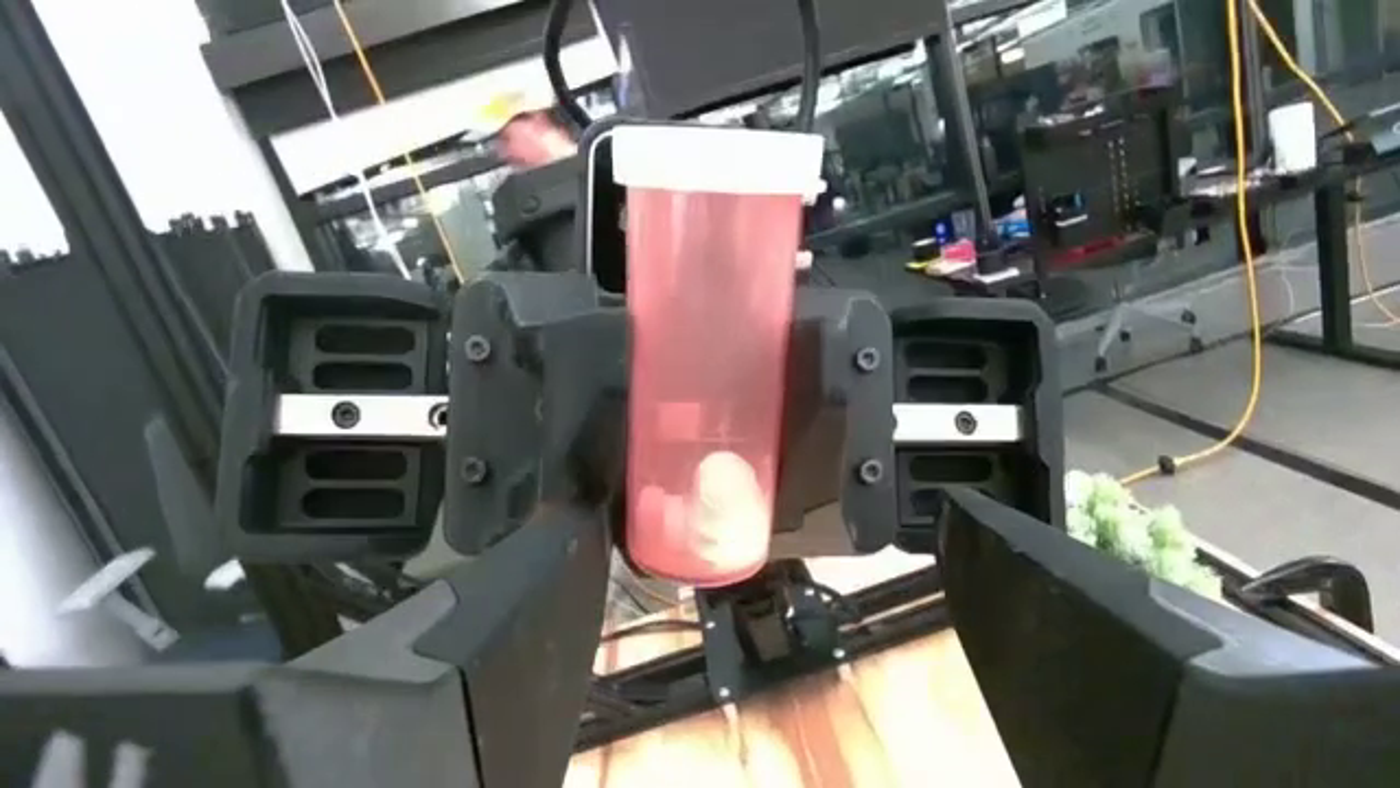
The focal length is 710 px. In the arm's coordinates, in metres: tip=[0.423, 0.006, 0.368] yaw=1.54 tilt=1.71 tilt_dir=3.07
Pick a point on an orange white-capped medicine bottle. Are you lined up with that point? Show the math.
Orange white-capped medicine bottle: at (701, 353)
Spot straight below the gripper: (783, 513)
Offset right in the picture ≈ -0.006 m
Offset up in the picture ≈ -0.004 m
Picture right, in the arm's axes = (cos(yaw), sin(yaw)) = (cos(1.54), sin(1.54)) = (0.031, 1.000)
Picture up, in the arm's axes = (-sin(yaw), cos(yaw)) = (-1.000, 0.031)
Move = offset right * picture right + offset up * picture up = -0.006 * (0.031, 1.000) + (-0.004) * (-1.000, 0.031) = (0.004, -0.006) m
Goal = tip + move = (0.423, 0.006) + (0.004, -0.006) = (0.427, 0.000) m
Distance to move = sqrt(0.004^2 + (-0.006)^2) = 0.007 m
Lined up (within 0.02 m)? 0.007 < 0.02, so yes
